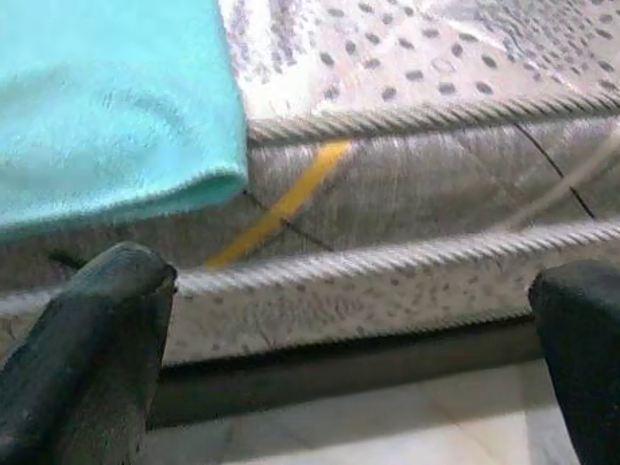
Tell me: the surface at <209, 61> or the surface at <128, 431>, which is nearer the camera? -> The surface at <128, 431>.
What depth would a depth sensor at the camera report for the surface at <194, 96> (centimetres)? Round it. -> 23 cm.
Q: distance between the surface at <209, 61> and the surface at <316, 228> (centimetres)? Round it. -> 9 cm.
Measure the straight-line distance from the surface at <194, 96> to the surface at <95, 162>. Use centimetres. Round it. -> 5 cm.
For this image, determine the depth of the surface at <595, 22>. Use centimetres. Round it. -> 29 cm.
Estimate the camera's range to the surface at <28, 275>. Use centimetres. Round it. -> 24 cm.
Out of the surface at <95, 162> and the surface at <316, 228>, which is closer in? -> The surface at <95, 162>.
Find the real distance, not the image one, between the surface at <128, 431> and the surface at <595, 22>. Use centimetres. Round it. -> 30 cm.
